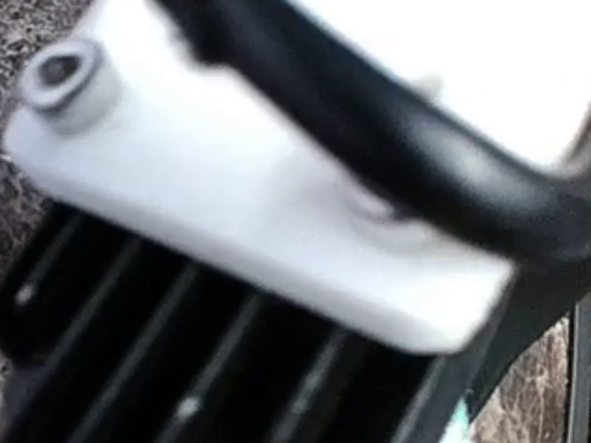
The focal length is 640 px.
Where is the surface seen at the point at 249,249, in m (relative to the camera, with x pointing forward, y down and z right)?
(0.036, 0.002, -0.003)

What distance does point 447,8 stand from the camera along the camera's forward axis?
0.137ft

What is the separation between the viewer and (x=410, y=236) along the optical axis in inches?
1.36

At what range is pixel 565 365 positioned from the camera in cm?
18.8

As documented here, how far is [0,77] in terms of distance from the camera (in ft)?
0.566

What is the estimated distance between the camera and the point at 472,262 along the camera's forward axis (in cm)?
3.4

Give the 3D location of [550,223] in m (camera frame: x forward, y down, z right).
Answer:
(0.033, 0.000, 0.014)

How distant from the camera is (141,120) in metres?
0.043

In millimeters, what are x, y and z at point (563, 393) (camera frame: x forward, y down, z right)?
(184, 51, 85)

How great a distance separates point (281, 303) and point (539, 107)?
0.020 metres

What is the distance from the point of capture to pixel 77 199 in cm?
4.2

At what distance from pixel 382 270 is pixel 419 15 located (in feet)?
0.061

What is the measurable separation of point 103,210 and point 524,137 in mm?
27

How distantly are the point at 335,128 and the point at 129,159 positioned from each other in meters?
0.016

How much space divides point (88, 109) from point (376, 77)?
2.2cm

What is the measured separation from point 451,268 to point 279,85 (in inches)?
0.52

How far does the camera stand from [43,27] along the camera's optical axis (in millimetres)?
184

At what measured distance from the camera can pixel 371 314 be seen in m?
0.033
